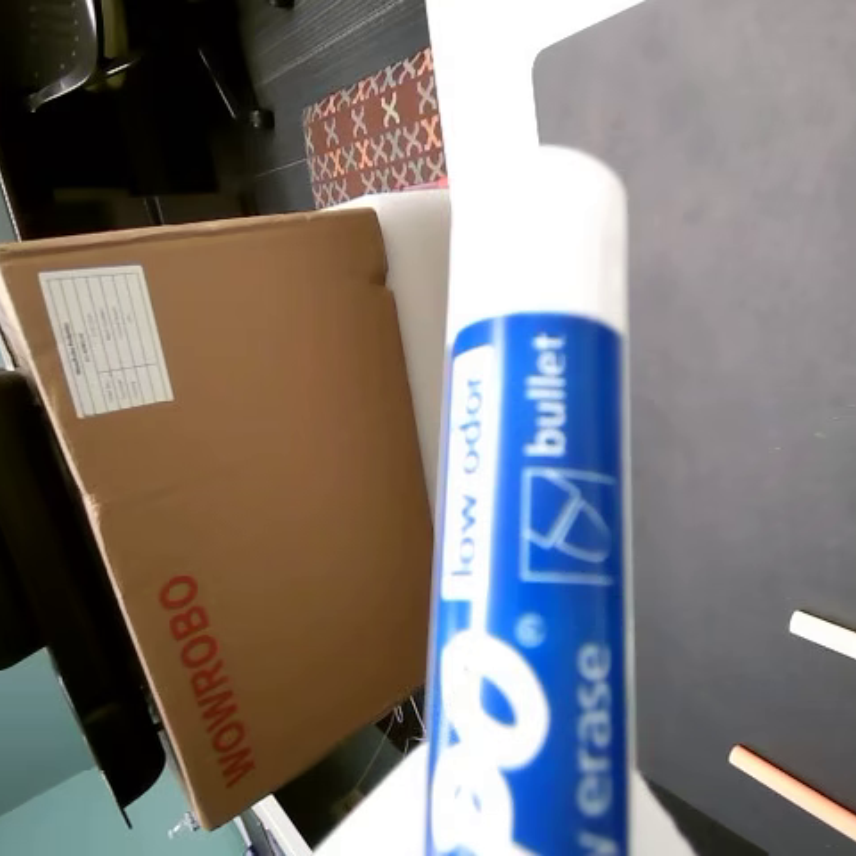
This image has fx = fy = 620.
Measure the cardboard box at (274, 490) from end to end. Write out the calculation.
Physical size ≈ 40.6 cm
Endpoints: (166, 227), (371, 723)
Size in pixels = √((371 − 166)² + (723 − 227)²) = 537 px
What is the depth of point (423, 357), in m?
0.481
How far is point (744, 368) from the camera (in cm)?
25.1
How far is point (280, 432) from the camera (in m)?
0.422
